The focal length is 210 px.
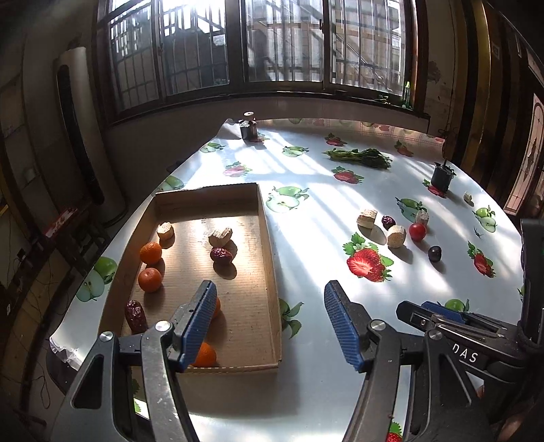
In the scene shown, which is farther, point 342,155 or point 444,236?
point 342,155

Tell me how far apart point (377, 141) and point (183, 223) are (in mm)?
688

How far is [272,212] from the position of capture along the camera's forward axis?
0.364 m

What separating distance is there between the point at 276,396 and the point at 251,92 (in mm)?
1451

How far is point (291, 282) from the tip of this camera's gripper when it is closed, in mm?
131

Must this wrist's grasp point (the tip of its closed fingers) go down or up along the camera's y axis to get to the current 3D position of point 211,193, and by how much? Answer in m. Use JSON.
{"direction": "up", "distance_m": 0.099}

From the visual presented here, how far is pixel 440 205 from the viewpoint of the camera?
372 millimetres

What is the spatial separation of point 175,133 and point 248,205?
1.404m

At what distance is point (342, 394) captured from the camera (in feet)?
0.484

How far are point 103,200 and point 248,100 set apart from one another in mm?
1474

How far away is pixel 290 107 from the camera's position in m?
1.183

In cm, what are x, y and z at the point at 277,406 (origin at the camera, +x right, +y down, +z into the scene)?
(0.6, 16.7, 14.4)

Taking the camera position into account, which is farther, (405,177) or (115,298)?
(405,177)

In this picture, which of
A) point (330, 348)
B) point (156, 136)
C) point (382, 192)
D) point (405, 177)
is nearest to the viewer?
point (330, 348)

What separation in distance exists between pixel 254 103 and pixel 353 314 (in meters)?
1.412

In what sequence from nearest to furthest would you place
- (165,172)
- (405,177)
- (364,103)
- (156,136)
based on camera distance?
(405,177) → (364,103) → (156,136) → (165,172)

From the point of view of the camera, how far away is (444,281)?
0.229 meters

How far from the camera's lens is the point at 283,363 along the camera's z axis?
17.9 centimetres

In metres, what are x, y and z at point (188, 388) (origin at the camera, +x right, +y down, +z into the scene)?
(-0.083, 0.161, 0.153)

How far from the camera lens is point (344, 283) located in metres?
0.250

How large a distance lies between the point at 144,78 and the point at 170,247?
1926 mm

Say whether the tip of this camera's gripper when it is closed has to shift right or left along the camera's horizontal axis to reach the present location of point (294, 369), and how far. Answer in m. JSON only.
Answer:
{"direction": "right", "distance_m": 0.024}

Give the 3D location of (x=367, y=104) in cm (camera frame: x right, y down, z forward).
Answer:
(62.0, -80.3, 106.8)

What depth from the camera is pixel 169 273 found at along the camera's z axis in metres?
0.261

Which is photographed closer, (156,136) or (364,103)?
(364,103)

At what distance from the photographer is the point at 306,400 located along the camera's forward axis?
14.7 centimetres

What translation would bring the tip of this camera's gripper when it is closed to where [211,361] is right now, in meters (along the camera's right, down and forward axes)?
(-0.056, 0.091, 0.033)
